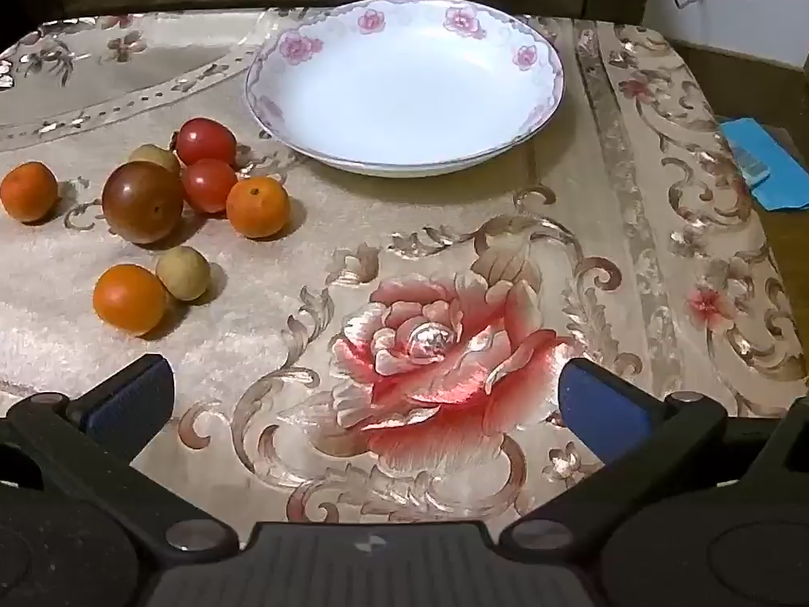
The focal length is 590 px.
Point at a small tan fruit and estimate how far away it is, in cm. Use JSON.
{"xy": [183, 274], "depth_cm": 25.3}
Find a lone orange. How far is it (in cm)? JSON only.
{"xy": [29, 191], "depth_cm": 28.7}
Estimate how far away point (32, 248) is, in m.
0.29
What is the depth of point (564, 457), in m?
0.20
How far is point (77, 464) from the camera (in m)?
0.07
